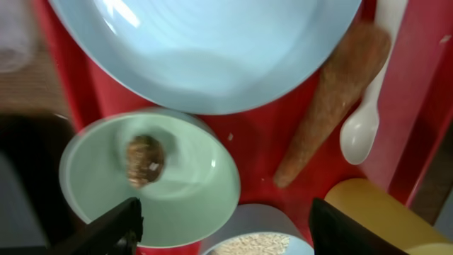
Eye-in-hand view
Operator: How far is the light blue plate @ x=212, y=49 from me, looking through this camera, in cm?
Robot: 16.3
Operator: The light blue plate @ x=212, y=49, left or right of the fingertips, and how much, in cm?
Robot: left: 1.0
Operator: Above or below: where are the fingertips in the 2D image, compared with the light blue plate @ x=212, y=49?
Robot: below
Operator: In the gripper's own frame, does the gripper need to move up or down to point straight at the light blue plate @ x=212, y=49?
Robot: up
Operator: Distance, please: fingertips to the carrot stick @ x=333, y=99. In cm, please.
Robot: 10.9
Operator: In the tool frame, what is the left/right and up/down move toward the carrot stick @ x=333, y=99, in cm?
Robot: right: 7.3, up: 2.1
